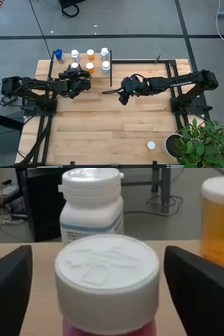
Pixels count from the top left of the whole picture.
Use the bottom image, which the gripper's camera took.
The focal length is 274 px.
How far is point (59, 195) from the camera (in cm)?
218.3
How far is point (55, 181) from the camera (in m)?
2.115
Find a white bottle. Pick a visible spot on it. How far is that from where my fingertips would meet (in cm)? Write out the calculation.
Where the fingertips would meet: pixel (102, 260), depth: about 11.0 cm
White bottle: pixel (92, 203), depth: about 17.5 cm
Forward = object depth - fingertip depth = 17.5 - 11.0 = 6.5 cm
Right of the fingertips: about 0.0 cm
Down from the fingertips: about -2.5 cm
Straight-line distance = sqrt(forward^2 + right^2 + down^2) = sqrt(6.5^2 + 0.0^2 + (-2.5)^2) = 7.0 cm
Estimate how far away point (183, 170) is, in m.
3.676
